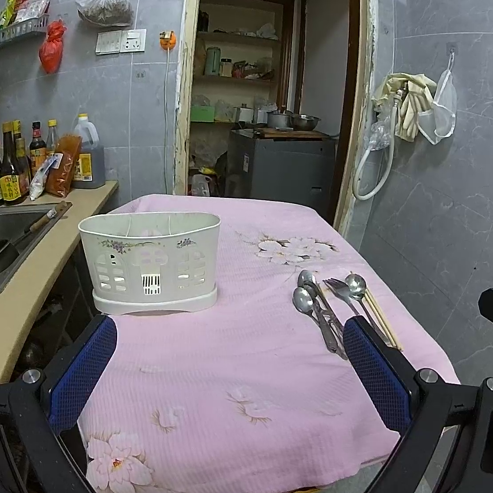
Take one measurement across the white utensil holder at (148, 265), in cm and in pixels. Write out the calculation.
Physical span ~ 13.9 cm
Opposite edges: (149, 212), (152, 311)
Span in the image = sqrt((152 - 149)**2 + (311 - 212)**2) = 99 px
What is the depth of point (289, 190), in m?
1.448
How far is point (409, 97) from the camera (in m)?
0.714
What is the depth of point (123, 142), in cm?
85.2
